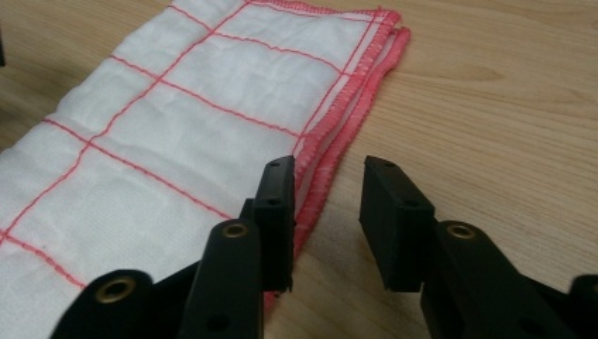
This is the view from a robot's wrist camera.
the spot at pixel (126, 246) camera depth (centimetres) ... 13
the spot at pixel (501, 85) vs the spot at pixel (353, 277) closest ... spot at pixel (353, 277)
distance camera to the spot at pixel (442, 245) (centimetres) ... 6
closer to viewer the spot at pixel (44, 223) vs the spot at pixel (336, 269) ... spot at pixel (336, 269)
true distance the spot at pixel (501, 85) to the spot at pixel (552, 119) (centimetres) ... 3
